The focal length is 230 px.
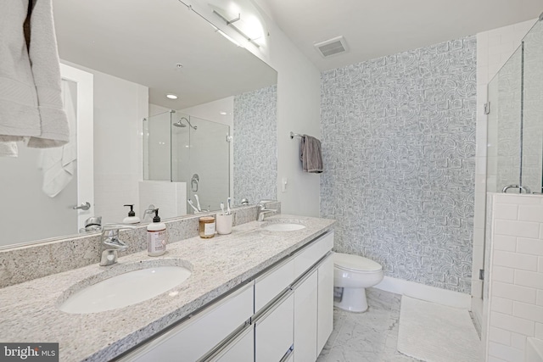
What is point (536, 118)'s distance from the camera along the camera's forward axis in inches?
55.3

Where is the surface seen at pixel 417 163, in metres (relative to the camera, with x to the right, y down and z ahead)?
(1.42, -0.17, 2.22)

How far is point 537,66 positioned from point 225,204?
2.18 meters

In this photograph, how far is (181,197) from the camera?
49.1 inches

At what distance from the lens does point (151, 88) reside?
43.4 inches

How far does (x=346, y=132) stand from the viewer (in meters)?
2.57

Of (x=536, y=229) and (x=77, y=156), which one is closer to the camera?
(x=77, y=156)

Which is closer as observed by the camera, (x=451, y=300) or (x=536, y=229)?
(x=536, y=229)

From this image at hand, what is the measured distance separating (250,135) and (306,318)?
128 centimetres

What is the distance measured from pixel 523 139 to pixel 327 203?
5.42 feet

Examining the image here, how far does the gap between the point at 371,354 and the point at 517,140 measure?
178 cm

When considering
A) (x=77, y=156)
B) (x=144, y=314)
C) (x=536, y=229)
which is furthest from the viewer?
(x=536, y=229)

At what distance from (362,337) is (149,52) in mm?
2289

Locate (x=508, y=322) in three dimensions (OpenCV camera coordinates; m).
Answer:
(1.24, 0.74, 1.18)

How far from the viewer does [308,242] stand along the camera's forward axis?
131 cm

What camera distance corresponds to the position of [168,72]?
1.19 metres

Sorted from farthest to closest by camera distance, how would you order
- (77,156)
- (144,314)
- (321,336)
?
(321,336) → (77,156) → (144,314)

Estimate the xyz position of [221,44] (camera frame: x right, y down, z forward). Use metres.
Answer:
(-0.32, -0.87, 1.45)

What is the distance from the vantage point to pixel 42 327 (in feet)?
1.55

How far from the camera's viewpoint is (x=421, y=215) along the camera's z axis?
2211mm

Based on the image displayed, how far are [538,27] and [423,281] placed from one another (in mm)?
2111

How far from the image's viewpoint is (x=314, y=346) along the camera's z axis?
1.37m

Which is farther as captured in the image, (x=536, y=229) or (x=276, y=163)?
(x=276, y=163)
